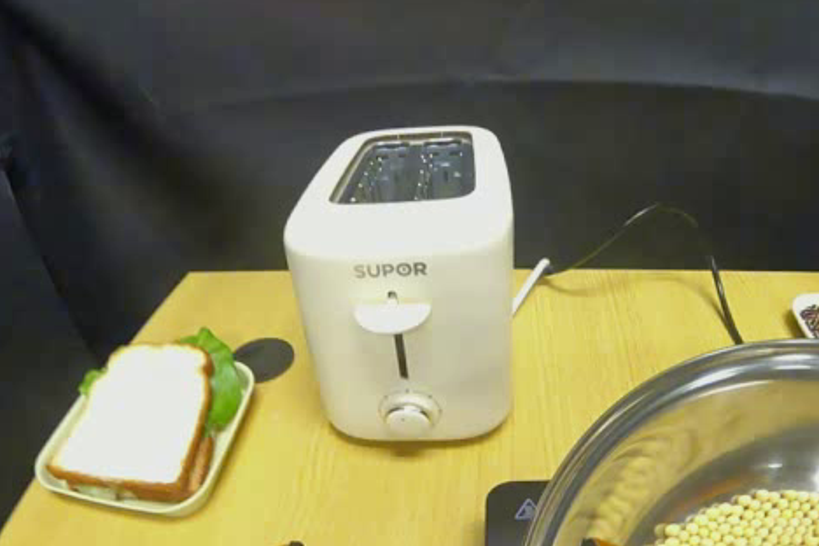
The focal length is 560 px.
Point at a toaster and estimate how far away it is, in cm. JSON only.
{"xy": [401, 221], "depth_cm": 25.1}
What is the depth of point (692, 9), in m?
0.438
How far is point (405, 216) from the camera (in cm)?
25.5
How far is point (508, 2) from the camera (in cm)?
44.2
